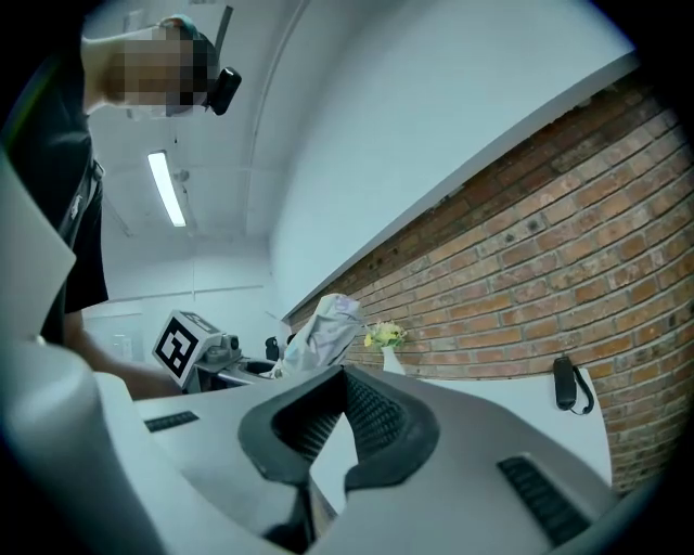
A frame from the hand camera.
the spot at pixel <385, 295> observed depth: 0.827 meters.
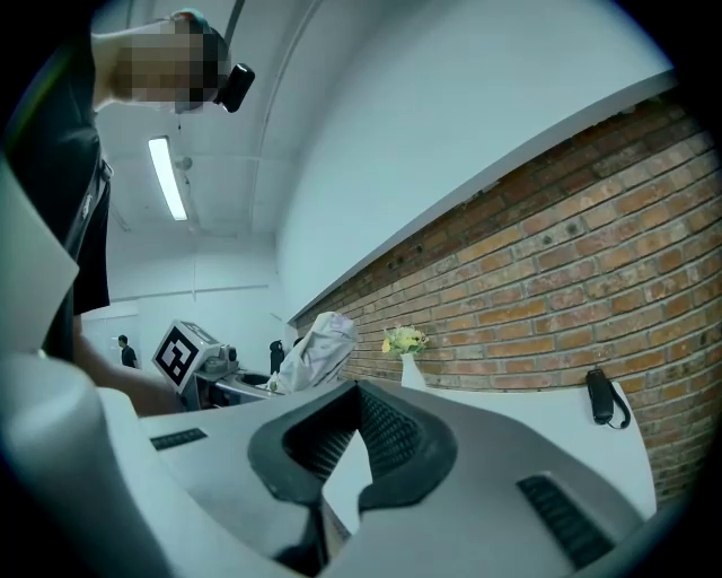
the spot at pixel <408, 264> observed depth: 0.754 meters.
